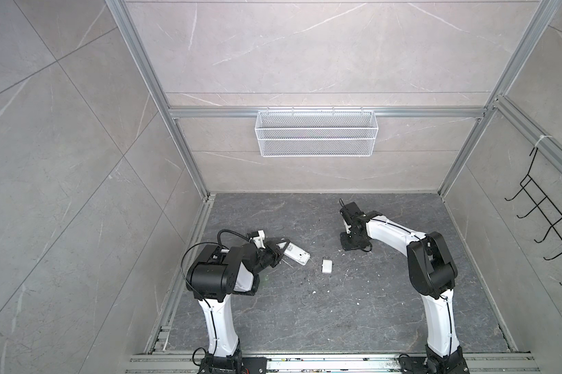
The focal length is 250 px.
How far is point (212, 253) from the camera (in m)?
0.601
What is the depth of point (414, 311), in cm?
86.9
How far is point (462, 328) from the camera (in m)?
0.832
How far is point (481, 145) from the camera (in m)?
1.021
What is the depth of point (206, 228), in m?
1.100
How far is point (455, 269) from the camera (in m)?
0.582
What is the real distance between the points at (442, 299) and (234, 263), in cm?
49.3
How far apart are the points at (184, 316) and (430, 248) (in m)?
0.819
